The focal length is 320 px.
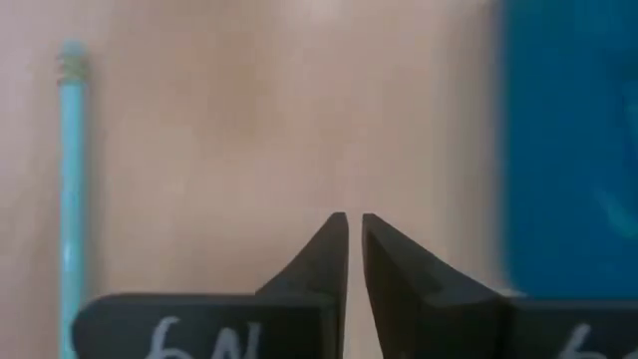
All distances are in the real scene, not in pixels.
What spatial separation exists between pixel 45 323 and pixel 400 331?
0.11 meters

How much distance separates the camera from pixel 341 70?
161mm

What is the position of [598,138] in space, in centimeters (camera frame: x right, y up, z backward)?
(14.1, 2.0, -16.1)

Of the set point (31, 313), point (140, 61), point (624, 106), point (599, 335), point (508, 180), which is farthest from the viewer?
point (508, 180)

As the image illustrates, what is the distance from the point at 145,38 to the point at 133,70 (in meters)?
0.01

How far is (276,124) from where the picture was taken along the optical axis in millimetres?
141

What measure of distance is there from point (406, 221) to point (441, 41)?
4.39 inches

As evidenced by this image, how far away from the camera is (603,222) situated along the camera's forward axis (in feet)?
0.48

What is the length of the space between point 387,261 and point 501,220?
0.13 meters

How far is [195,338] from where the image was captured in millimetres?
36

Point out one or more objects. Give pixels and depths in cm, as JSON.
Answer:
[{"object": "blue tray", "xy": [568, 150], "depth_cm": 17.4}, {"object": "pencil", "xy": [69, 179], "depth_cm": 10.9}]

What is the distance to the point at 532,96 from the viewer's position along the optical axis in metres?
0.20

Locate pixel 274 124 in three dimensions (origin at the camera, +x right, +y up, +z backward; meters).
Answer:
(-0.019, 0.023, -0.141)

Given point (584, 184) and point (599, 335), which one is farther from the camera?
point (584, 184)

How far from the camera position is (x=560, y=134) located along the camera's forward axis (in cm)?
18.1

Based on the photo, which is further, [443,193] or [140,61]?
[443,193]

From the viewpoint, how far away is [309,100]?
0.493 feet

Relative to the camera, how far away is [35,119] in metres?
0.11
